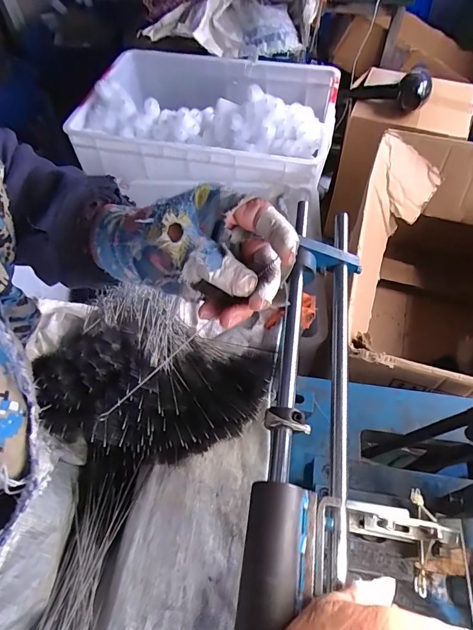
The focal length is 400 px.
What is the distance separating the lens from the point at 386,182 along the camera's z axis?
0.777 meters

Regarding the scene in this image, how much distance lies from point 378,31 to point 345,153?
38.1 centimetres

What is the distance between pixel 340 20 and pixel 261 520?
1486 millimetres

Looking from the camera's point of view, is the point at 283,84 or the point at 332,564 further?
the point at 283,84

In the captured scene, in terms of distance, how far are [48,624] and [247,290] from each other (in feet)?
1.126

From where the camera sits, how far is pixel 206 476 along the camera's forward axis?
42.4cm

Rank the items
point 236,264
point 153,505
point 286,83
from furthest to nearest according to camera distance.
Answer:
point 286,83
point 153,505
point 236,264

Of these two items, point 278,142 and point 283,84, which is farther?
point 283,84

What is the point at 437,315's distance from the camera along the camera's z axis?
2.803 ft

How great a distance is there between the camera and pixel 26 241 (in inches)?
12.55

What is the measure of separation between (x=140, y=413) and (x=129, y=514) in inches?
4.60

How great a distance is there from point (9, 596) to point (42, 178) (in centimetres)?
33.9

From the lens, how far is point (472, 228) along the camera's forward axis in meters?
0.838

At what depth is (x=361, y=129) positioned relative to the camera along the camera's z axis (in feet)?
3.747

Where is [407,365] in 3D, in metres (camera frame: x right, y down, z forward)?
(0.224, 0.066, 0.525)

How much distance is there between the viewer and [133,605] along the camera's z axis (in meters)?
0.358

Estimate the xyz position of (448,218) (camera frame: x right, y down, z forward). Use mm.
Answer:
(466, -213, 883)

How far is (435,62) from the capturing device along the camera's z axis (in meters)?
1.242

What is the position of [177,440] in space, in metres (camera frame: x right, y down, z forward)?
(-0.056, 0.119, 0.381)

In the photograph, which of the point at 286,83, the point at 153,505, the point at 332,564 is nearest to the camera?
the point at 332,564

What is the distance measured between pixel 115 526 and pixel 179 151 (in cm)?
73.9

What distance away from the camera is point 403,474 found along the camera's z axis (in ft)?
1.339

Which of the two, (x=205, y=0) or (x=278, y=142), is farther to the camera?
(x=205, y=0)
